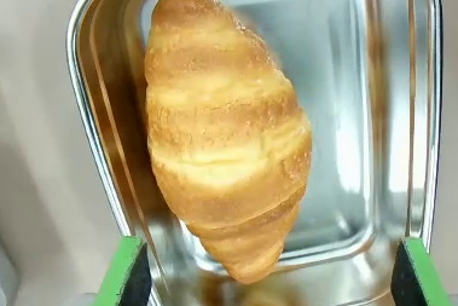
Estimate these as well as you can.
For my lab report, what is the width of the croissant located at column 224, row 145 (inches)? Best guess: 2.6 inches.
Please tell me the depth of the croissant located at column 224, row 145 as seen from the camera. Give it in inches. Close to 6.2 inches.
